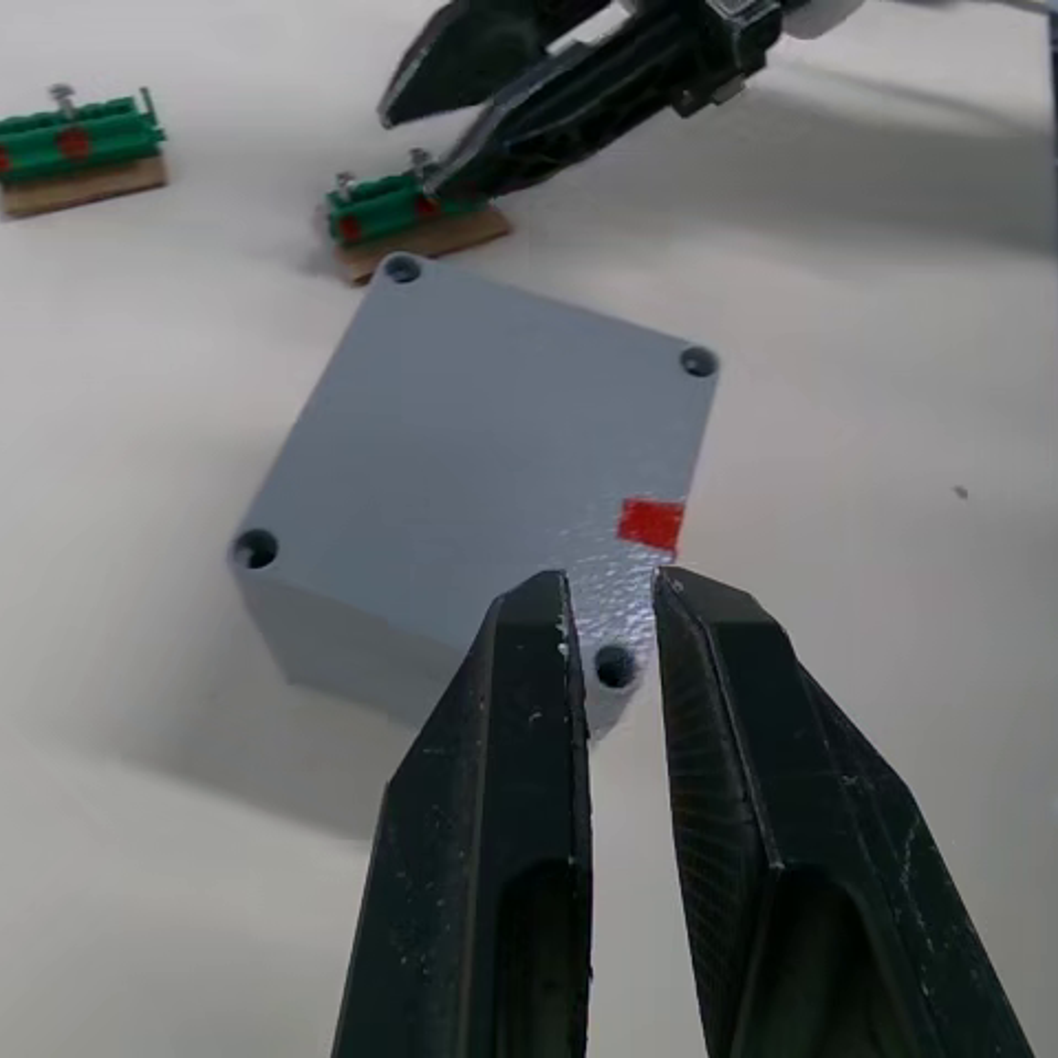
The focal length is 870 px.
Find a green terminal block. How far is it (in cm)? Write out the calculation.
Pixel: (369, 210)
Edges: (403, 172), (410, 228)
Span in the image = √((410 − 403)² + (228 − 172)²) = 56 px
Physical span ≈ 1.5 cm
Distance = focal length × physical span ÷ span in the image = 870 × 1.5 ÷ 56 = 23.3 cm
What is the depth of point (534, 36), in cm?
22.7
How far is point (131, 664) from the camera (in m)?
0.18
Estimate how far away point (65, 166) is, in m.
0.23
